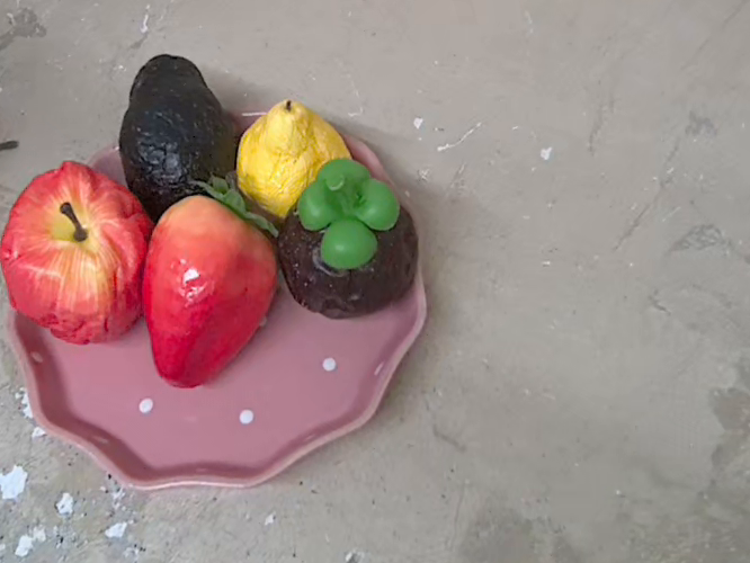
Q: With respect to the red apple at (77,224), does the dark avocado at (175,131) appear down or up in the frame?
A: up
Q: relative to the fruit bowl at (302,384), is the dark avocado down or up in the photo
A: up
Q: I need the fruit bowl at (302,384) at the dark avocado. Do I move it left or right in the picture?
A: left
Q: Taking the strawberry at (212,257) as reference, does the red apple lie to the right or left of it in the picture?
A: left
